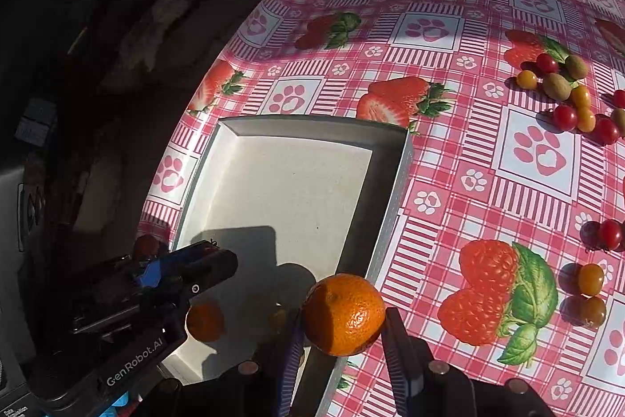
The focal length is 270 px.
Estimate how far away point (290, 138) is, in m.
0.26
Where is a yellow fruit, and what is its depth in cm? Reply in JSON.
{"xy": [527, 79], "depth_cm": 16.4}
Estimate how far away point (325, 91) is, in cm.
25.6
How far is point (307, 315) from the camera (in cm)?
11.3
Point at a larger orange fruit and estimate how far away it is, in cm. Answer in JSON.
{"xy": [344, 309], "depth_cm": 10.8}
